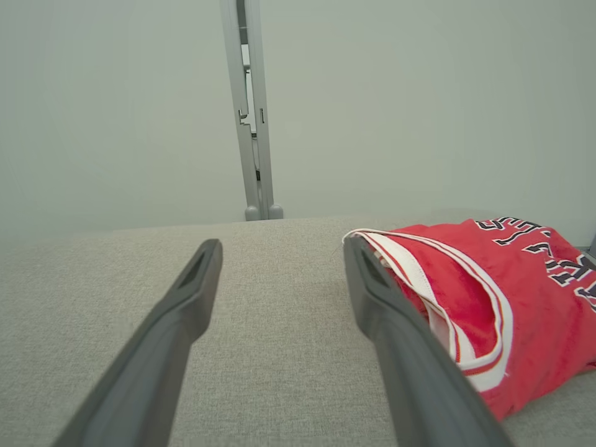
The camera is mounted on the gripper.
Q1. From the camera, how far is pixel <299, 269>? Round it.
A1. 36 cm

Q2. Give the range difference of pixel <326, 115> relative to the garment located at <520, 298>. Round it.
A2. 54 cm

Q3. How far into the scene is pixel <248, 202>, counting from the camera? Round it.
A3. 87 cm

